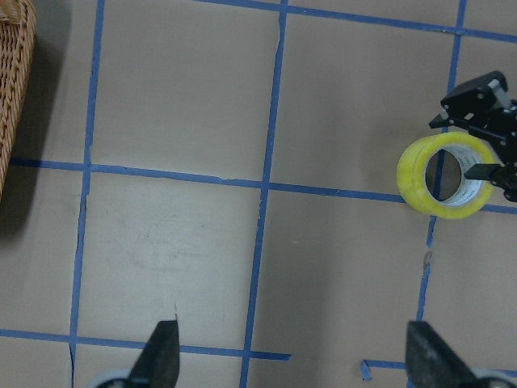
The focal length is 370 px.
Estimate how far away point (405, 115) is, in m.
0.52
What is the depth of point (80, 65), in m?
0.50
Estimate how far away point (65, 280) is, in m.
0.51
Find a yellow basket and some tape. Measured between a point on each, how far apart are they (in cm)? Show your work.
Yellow basket: pixel (17, 12), depth ≈ 45.2 cm
Tape: pixel (472, 193), depth ≈ 49.2 cm
Offset across the image ≈ 61.5 cm
Depth offset = 49.2 − 45.2 = 4.0 cm
Total distance = √(offset across the image² + depth offset²) = √(61.5² + 4.0²) = 61.6 cm
